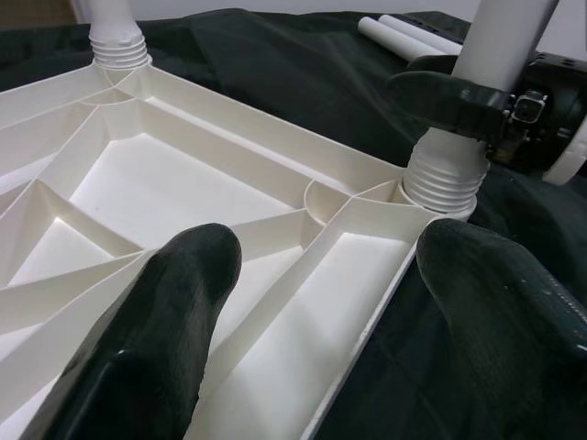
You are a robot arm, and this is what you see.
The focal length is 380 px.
Measured from the camera, the farther of the spot at (17,171) and the spot at (491,120) is the spot at (17,171).
Of the spot at (537,105) and the spot at (211,301), the shallower in depth is the spot at (211,301).
The distance from the camera to the spot at (136,36) is 327 millimeters.
The distance between the camera and the spot at (537,118) comes out to 181 millimeters.
As the crow flies, the spot at (537,118) to the spot at (344,185) is 136 millimeters.
The spot at (344,185) appears at a camera distance of 288 millimeters.
